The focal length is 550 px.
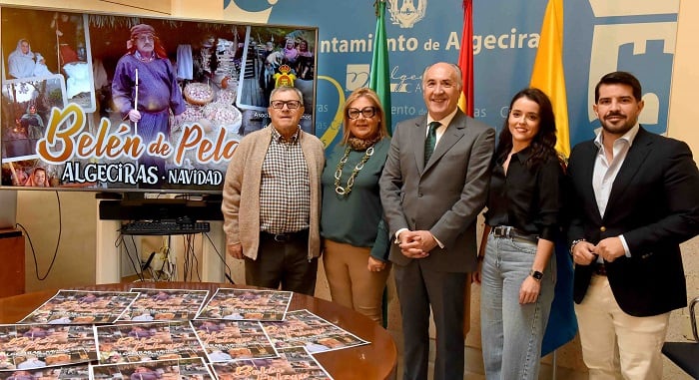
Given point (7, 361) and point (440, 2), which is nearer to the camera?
point (7, 361)

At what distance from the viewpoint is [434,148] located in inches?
95.8

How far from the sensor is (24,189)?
3102 millimetres

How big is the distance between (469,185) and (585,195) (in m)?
0.46

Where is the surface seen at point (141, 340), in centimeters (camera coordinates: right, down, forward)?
(-57, 41, 150)

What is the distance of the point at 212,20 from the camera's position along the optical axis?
3.18 metres

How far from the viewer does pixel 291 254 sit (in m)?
2.77

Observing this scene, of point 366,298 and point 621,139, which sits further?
point 366,298

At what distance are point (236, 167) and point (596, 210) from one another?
1.67 metres

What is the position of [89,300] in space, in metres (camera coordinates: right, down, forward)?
(-0.87, 0.37, 1.86)

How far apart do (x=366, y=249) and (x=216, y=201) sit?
3.66 feet

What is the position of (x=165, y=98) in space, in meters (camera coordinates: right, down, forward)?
(-1.05, -0.52, 3.15)

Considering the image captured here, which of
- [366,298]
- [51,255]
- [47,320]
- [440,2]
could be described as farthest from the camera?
[51,255]

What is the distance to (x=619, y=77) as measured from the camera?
2.01 metres

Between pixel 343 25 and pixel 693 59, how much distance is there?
202cm

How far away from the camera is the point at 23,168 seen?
10.1ft

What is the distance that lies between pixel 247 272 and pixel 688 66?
2.44 metres

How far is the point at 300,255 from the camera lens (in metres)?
2.79

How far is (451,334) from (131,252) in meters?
3.23

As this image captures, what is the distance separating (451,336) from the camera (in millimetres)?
2428

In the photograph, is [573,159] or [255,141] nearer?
[573,159]

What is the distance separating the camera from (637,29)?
9.29 ft

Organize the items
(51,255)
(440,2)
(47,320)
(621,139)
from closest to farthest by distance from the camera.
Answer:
1. (47,320)
2. (621,139)
3. (440,2)
4. (51,255)
